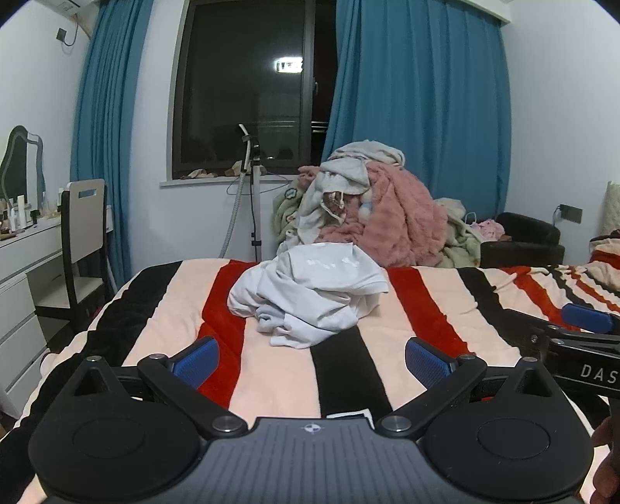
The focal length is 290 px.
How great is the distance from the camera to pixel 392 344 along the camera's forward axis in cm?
43.9

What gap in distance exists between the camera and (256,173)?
1395 millimetres

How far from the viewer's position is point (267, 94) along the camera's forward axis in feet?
5.458

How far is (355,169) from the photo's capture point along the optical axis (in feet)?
4.268

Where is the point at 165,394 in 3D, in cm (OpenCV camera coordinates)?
(-4.2, 3.7, 7.0)

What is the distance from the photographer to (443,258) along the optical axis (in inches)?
51.77

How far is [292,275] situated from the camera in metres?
0.514

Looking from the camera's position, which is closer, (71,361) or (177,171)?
(71,361)

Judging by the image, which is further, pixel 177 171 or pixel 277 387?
pixel 177 171

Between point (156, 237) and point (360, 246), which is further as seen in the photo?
point (156, 237)

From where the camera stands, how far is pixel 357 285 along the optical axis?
492mm

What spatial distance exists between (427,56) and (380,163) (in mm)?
1052

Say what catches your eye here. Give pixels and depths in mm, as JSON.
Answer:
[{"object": "striped blanket", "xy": [426, 322], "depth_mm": 525}]

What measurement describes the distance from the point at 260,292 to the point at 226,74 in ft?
5.866

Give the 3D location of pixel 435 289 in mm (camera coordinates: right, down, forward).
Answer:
(297, 52, 657)

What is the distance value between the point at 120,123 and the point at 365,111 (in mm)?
1625

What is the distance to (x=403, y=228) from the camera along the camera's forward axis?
1.217 metres

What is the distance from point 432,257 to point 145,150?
187.1cm
